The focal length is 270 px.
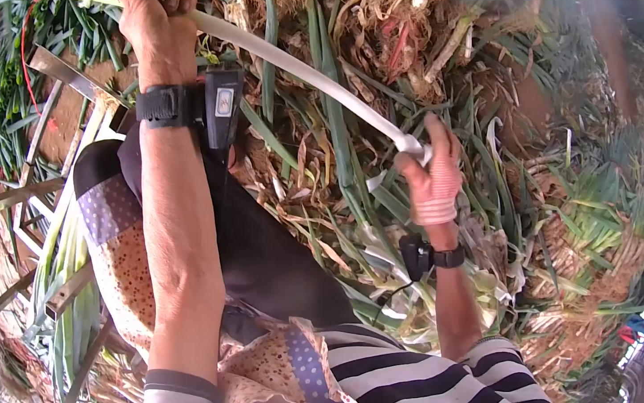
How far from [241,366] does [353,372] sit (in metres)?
0.112

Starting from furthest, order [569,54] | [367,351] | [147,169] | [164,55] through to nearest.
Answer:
[569,54] > [367,351] > [147,169] > [164,55]

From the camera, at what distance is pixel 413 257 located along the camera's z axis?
36.3 centimetres

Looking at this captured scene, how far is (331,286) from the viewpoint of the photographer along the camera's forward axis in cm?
35.8

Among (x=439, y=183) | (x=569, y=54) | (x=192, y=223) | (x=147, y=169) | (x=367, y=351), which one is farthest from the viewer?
(x=569, y=54)

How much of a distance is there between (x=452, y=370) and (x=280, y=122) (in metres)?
0.642

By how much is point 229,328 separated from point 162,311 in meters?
0.129

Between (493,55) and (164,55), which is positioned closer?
(164,55)

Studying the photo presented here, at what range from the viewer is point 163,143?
0.195 metres

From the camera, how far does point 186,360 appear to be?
17.6 cm

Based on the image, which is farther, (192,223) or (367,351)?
(367,351)

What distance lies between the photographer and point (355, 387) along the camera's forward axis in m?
0.184

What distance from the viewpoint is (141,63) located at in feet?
0.548

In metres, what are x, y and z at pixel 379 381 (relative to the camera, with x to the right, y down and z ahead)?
(0.046, 0.152, 0.189)

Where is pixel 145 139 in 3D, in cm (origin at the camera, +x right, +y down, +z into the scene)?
(-15.0, -5.0, 19.1)

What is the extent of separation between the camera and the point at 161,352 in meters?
0.169

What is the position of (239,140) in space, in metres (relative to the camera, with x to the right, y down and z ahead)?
(-0.202, -0.146, 0.633)

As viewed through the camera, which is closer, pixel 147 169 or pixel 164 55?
pixel 164 55

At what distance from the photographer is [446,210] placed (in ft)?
1.107

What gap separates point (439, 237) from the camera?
34.7 centimetres

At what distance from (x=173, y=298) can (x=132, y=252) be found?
0.339 feet

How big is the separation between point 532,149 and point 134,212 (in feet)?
4.232

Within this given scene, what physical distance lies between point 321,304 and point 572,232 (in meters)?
0.977
